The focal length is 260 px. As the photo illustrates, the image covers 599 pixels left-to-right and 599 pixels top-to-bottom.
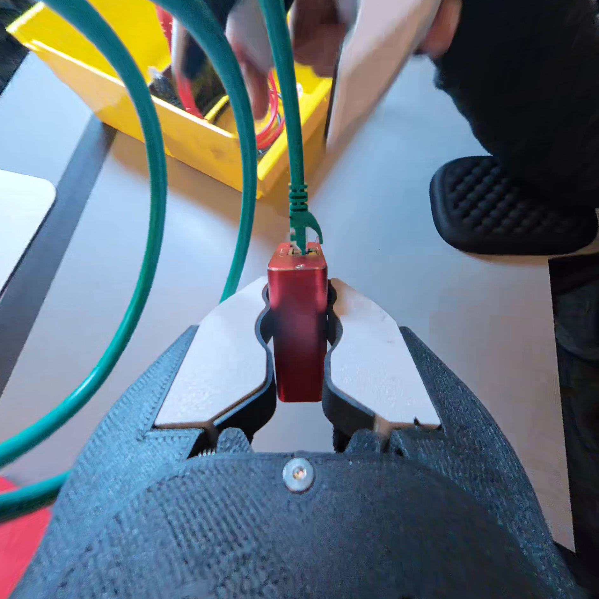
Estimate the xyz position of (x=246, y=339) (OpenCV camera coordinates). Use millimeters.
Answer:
(-18, 14, 87)

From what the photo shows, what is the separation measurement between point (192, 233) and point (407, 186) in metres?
0.275

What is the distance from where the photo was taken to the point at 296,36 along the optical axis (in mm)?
140

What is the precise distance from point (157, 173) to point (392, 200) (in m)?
0.292

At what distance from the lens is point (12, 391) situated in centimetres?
26.4

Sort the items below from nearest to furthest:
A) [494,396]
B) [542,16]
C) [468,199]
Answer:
[542,16] → [494,396] → [468,199]

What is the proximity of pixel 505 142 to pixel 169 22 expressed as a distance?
36.8 cm

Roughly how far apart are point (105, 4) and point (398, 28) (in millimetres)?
446

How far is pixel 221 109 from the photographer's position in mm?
347

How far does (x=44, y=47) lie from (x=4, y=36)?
2.227 m

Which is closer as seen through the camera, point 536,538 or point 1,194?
point 536,538

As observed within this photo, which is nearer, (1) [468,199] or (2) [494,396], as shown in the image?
(2) [494,396]

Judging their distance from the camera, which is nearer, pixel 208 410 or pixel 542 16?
pixel 208 410

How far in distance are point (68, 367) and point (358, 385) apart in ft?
1.079

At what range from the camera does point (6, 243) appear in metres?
0.306

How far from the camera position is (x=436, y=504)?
1.81 inches

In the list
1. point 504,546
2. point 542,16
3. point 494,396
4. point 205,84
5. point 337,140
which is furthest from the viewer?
point 205,84

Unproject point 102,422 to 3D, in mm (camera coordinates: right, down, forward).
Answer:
(-48, 30, 63)

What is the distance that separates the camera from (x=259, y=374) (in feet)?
0.247

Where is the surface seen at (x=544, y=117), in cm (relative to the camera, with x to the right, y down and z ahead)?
(23.6, -17.6, 24.6)

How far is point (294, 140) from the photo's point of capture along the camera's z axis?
8.7 centimetres

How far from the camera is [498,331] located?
27.5 cm

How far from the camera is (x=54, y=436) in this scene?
0.252 m
